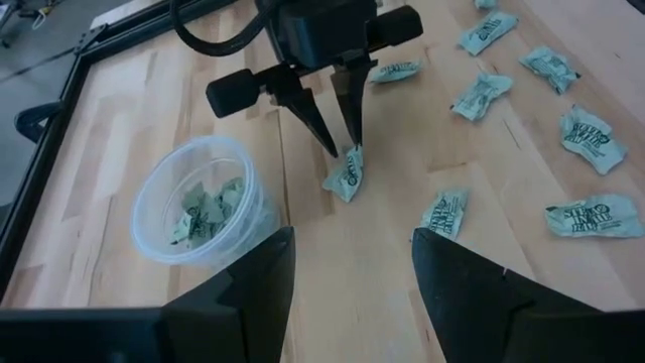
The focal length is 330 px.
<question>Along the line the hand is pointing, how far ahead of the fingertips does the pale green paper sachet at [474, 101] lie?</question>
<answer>About 212mm, forward only.</answer>
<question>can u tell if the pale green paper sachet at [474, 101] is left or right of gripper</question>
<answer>Right.</answer>
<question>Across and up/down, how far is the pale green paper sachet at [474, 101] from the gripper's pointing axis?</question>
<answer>Move 126mm to the right and 25mm up.</answer>
